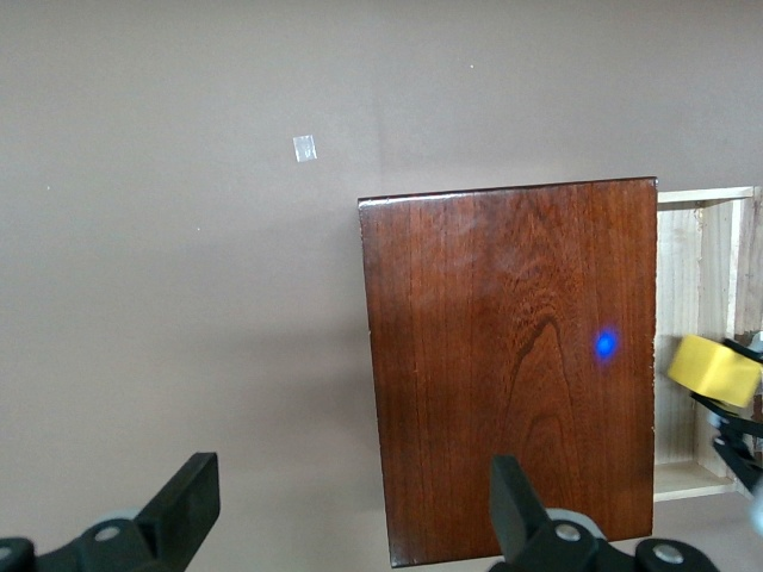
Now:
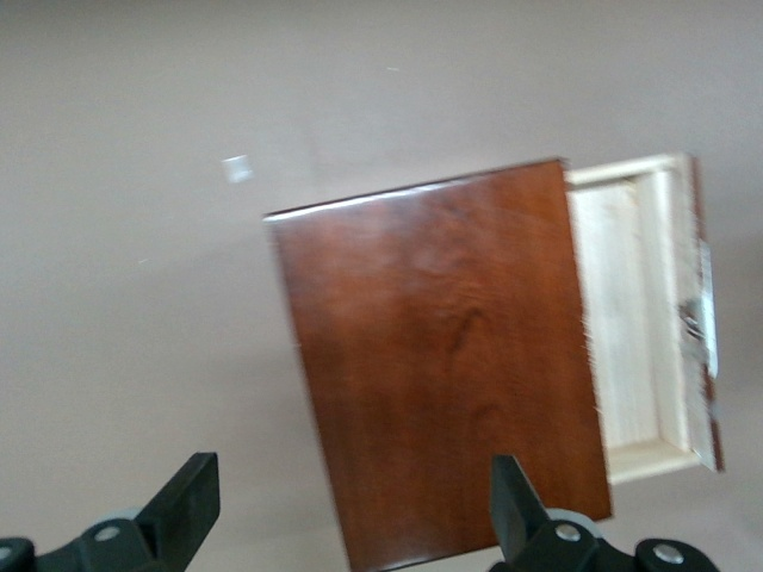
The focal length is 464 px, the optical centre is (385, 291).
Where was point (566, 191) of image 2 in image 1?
[656, 211]
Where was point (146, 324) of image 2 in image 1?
[192, 294]
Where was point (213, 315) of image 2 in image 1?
[261, 292]
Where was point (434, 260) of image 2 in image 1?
[516, 263]
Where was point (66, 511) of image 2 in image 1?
[91, 471]
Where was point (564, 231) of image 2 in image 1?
[645, 250]
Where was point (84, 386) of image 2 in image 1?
[123, 349]
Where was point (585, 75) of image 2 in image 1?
[659, 96]
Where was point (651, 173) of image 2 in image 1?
[726, 201]
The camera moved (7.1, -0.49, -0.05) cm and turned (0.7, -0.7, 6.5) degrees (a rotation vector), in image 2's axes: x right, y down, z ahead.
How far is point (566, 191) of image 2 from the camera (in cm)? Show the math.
Match in image 1: (656, 211)
Lens distortion: small
With the camera's turn undone = (656, 211) rotated by (-0.7, 0.7, -6.5) degrees = (652, 186)
Disparity in x = 652 - 566 = 86 px
Pixels from centre = 652 - 385 = 267 px
Depth = (focal length * move right - pixels from centre * move ahead) / disparity = (464 * 7.1 - 267 * (-0.05)) / 86 = (3294.4 - (-13.35)) / 86 = 3307.75 / 86 = 38.5 cm
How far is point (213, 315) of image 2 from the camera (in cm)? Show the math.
Match in image 1: (261, 292)
Lens distortion: small
With the camera's turn undone = (261, 292) rotated by (-0.7, 0.7, -6.5) degrees = (268, 311)
Disparity in x = 268 - 213 = 55 px
Pixels from centre = 268 - 385 = -117 px
Depth = (focal length * move right - pixels from centre * move ahead) / disparity = (464 * 7.1 - (-117) * (-0.05)) / 55 = (3294.4 - 5.85) / 55 = 3288.55 / 55 = 59.8 cm
